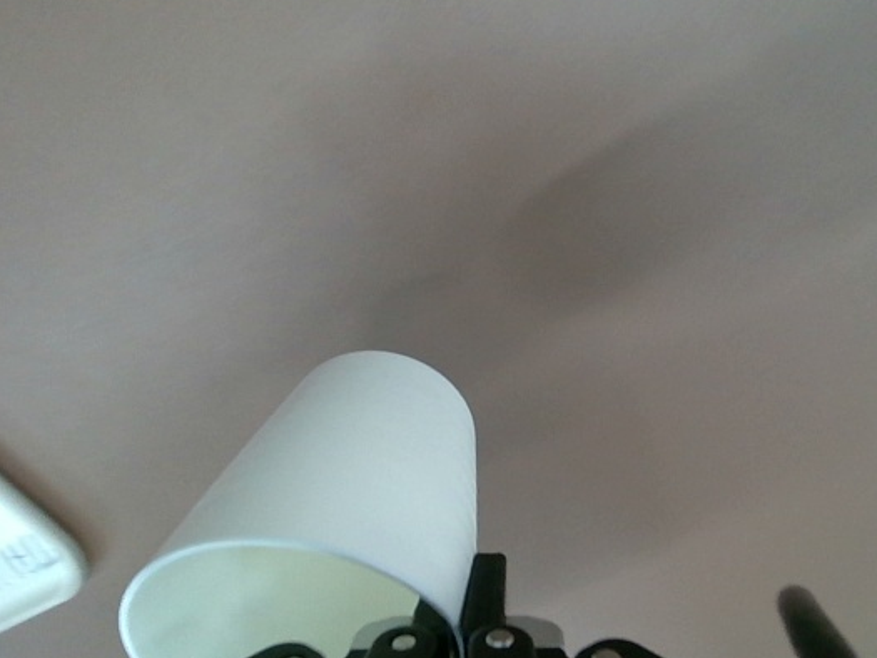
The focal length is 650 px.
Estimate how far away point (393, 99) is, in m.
0.24
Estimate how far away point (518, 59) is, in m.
0.23
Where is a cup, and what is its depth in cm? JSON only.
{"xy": [331, 525], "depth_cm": 11.4}
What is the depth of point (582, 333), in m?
0.28
